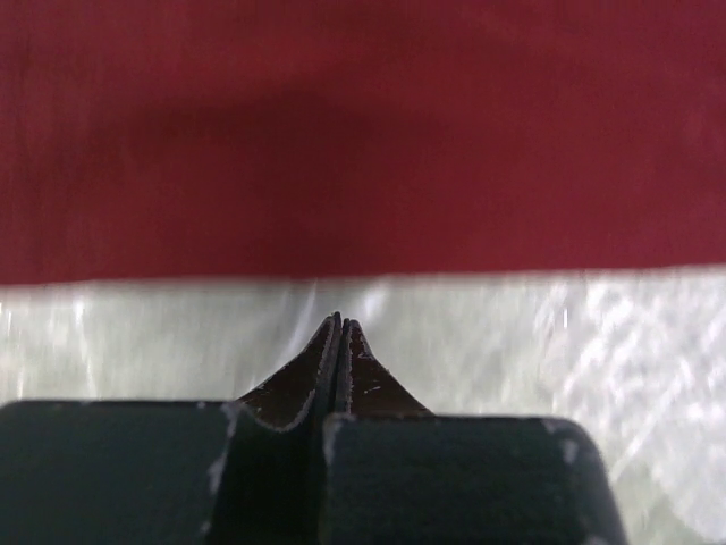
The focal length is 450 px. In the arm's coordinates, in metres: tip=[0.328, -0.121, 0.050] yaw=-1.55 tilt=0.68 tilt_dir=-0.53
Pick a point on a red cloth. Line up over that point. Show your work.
Red cloth: at (190, 136)
Where the gripper would land: (310, 290)
Error right in the image ≈ -0.041 m
Error up in the image ≈ 0.061 m
Image right, in the arm's axes = (cos(yaw), sin(yaw)) = (cos(-1.55), sin(-1.55)) = (0.021, -1.000)
Image up, in the arm's axes = (-sin(yaw), cos(yaw)) = (1.000, 0.021)
Move = error right × image right + error up × image up = -0.041 × (0.021, -1.000) + 0.061 × (1.000, 0.021) = (0.060, 0.042) m
Target = tip + move = (0.328, -0.121) + (0.060, 0.042) = (0.388, -0.079) m
Length of the move = √(0.060² + 0.042²) = 0.073 m
Lined up to begin with (within 0.02 m)? 0.073 ≥ 0.02, so no
